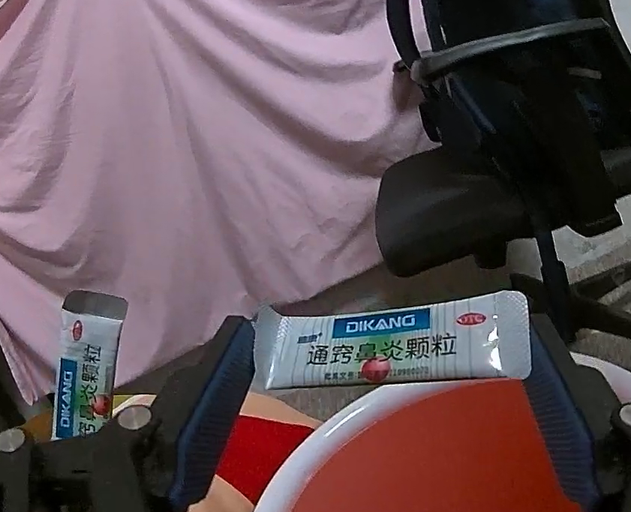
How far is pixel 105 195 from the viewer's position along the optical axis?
1062mm

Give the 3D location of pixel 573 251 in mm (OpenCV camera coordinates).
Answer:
(707, 0, 1131)

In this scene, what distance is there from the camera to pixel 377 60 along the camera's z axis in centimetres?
97.1

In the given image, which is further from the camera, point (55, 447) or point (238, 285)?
point (238, 285)

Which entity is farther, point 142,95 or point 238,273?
point 238,273

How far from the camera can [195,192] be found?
1087mm

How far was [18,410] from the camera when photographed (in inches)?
52.49

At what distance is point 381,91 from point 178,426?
3.296ft

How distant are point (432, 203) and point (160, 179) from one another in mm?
707

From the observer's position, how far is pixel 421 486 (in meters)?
0.35

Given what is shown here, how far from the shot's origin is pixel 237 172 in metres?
1.06

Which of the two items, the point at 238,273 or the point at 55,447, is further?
the point at 238,273

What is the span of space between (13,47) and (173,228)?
673 millimetres

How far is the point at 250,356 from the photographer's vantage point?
0.11 m

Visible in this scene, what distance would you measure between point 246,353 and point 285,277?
1029mm

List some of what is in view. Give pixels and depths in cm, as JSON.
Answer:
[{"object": "basin", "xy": [283, 488], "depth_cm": 30.6}]

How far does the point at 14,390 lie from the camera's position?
1306 millimetres

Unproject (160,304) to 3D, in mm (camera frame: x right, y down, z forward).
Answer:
(-405, 131, 1151)
